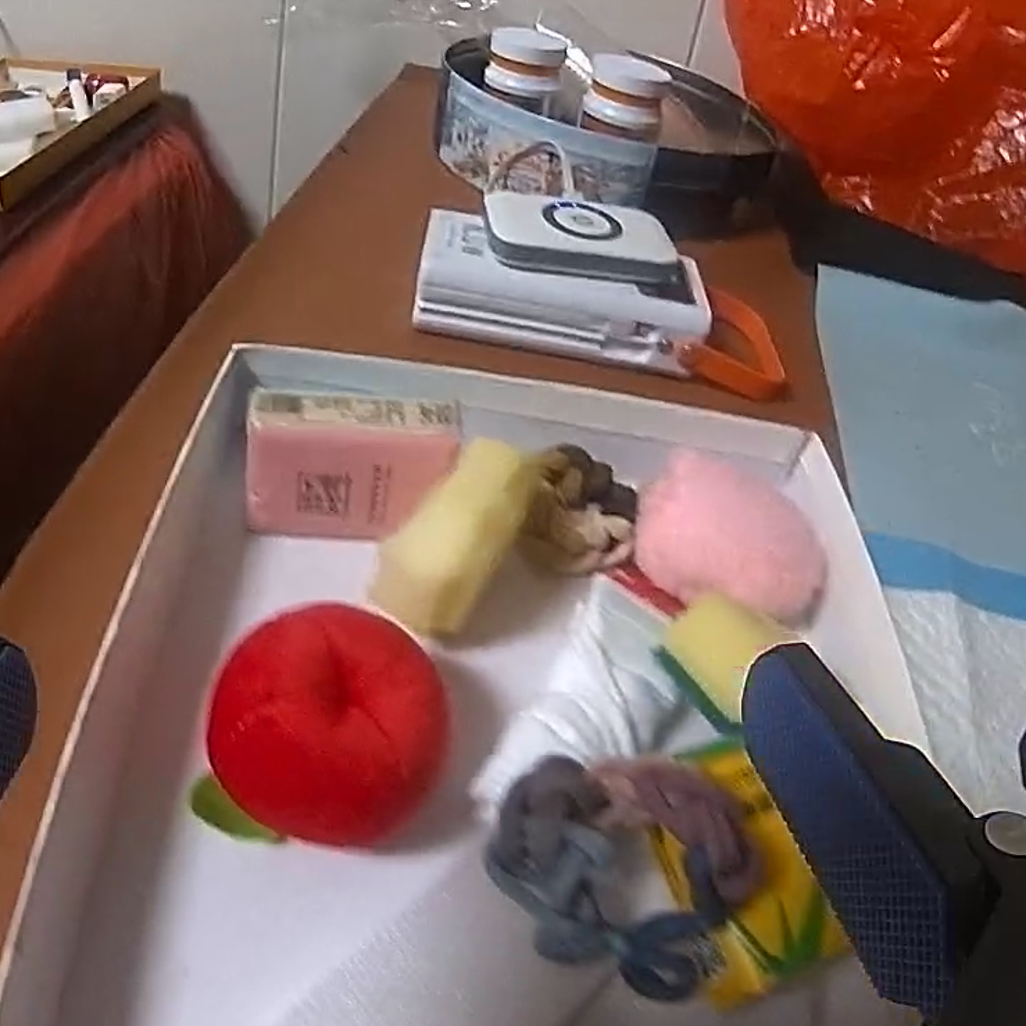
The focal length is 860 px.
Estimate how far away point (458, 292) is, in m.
0.409
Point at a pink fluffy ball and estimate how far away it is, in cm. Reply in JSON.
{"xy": [733, 536], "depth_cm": 28.5}
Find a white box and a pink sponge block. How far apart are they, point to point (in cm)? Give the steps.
White box: pixel (178, 513), depth ≈ 28.3 cm
Pink sponge block: pixel (351, 464), depth ≈ 29.2 cm
Gap in the image plane ≈ 6.1 cm
Depth gap = 29.2 − 28.3 = 0.9 cm
Total distance = √(gap in the image plane² + depth gap²) = √(6.1² + 0.9²) = 6.2 cm
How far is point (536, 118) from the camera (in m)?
0.514
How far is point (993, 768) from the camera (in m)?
0.254
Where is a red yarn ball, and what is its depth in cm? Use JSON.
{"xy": [326, 724], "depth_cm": 20.7}
